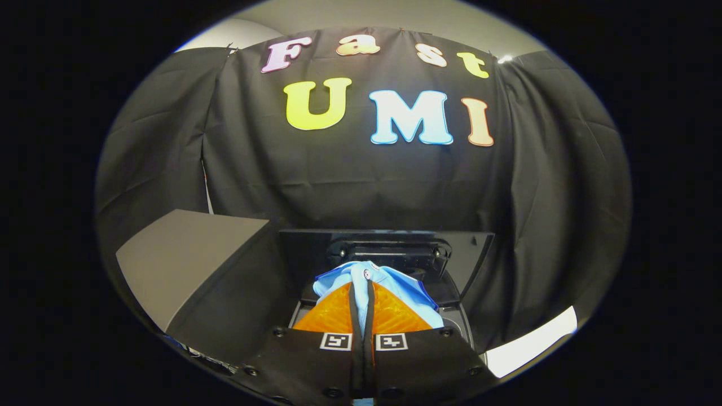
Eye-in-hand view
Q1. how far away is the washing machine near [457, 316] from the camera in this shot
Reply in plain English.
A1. It's about 321 mm away.

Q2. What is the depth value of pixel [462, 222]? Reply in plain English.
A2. Pixel [462, 222] sits about 864 mm away.

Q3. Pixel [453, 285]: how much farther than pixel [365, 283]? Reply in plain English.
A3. 189 mm behind.

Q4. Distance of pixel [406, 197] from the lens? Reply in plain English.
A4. About 798 mm.

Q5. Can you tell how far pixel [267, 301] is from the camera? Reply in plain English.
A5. Approximately 269 mm.

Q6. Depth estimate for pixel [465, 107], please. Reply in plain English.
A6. Depth: 667 mm.

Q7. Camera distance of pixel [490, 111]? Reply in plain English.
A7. The depth is 670 mm.

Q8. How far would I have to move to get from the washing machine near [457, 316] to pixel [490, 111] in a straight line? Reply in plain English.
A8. Roughly 1049 mm in a straight line.

